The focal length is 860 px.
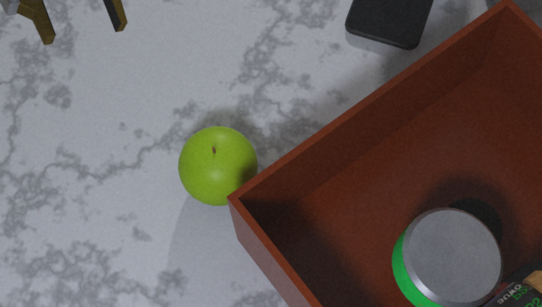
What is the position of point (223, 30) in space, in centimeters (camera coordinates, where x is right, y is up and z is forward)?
(-4.9, 12.6, 87.7)

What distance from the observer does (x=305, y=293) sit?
25.60 inches

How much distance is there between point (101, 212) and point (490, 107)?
38.5 cm

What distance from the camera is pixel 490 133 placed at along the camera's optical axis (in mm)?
820

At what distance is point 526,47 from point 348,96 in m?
0.177

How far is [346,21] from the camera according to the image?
86.6 cm

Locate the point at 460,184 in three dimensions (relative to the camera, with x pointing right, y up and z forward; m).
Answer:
(0.177, -0.029, 0.802)

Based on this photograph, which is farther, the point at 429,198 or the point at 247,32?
the point at 247,32

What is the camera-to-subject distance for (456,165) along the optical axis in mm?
809

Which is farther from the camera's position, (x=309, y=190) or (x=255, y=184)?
(x=309, y=190)

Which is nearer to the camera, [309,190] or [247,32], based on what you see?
[309,190]

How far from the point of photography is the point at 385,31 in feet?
2.821

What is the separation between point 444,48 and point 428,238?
0.163 meters

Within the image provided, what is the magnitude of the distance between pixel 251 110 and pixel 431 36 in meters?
0.198

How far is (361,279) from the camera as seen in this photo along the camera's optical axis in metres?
0.771

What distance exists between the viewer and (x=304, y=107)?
841mm

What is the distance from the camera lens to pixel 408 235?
0.683 m

